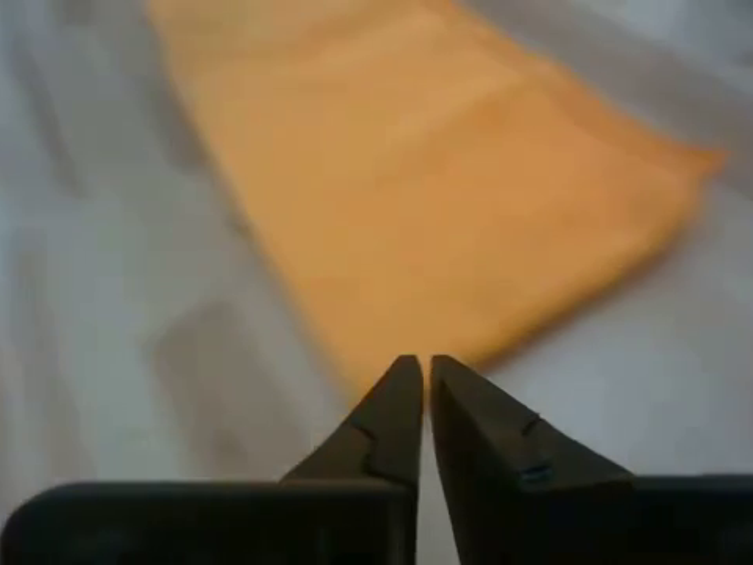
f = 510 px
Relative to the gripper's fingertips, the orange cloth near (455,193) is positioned 2 cm to the right, 2 cm up and 11 cm forward.
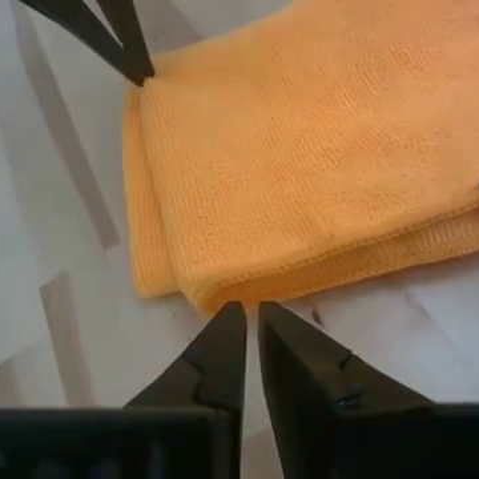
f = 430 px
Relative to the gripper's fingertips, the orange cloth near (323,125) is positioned 4 cm to the right, 4 cm up and 8 cm forward.
